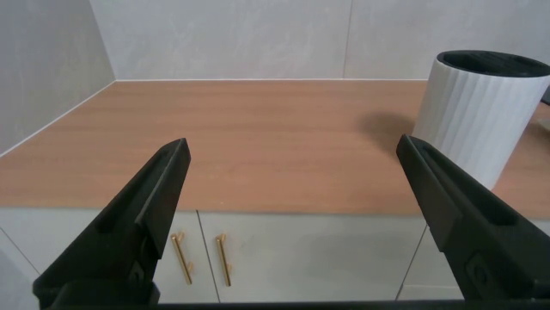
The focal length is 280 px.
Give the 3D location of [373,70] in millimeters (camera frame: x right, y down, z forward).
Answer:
(330, -293, 919)

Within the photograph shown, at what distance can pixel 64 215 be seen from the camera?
18.69 inches

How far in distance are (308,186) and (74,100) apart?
28.28 inches

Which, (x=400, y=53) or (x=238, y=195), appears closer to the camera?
(x=238, y=195)

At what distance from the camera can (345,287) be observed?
588mm

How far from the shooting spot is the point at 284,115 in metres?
0.711

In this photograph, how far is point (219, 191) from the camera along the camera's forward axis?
1.552 ft

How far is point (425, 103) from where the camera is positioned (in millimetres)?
441

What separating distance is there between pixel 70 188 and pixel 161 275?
0.796ft

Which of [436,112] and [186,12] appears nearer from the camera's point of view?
[436,112]

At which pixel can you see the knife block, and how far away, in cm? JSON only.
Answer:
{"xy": [479, 108], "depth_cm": 37.7}

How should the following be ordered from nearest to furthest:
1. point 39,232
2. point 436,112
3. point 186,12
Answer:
1. point 436,112
2. point 39,232
3. point 186,12

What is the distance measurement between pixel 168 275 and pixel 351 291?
38.8 centimetres

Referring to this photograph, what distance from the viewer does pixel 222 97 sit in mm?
818

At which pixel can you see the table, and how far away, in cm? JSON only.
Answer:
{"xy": [257, 137], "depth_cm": 62.4}

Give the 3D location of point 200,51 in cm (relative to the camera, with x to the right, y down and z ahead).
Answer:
(-23.1, -34.6, 89.9)

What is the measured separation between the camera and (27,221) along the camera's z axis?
1.611 feet

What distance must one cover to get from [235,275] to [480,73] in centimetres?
53.8

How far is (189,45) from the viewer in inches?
34.95
